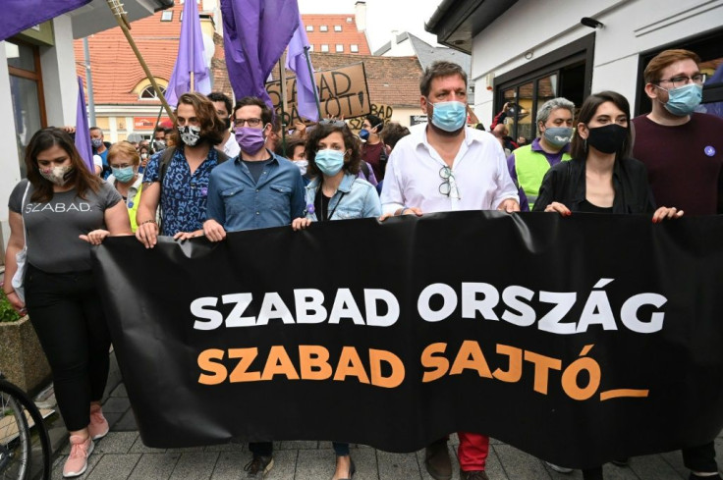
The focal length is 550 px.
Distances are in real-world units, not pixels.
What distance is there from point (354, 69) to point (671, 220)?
699 centimetres

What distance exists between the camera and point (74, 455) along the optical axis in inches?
116

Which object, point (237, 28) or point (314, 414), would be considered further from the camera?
point (237, 28)

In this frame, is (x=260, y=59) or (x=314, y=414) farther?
(x=260, y=59)

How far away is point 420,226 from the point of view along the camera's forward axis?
2545mm

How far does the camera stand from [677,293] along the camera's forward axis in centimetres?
246

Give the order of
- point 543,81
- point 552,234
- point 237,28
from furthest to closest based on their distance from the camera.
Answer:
1. point 543,81
2. point 237,28
3. point 552,234

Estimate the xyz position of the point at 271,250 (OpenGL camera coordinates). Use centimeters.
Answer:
(-44, -5, -266)

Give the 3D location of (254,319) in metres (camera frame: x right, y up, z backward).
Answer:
(-0.52, -0.39, -2.68)

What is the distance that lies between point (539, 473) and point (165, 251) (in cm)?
222

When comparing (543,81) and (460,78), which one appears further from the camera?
(543,81)

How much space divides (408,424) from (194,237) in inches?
54.5

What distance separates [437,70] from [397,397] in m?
1.70

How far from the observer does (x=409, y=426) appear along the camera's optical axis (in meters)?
2.65

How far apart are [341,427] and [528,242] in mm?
1277

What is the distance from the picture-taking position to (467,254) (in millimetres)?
2520

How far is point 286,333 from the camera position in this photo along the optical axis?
2.68 meters

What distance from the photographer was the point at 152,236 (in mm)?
2674

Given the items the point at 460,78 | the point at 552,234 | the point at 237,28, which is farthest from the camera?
the point at 237,28

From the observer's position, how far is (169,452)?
309 centimetres

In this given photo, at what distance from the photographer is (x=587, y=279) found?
244 cm

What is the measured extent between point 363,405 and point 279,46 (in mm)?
3321

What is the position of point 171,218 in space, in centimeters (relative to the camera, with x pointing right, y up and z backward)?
(-109, 12, -314)
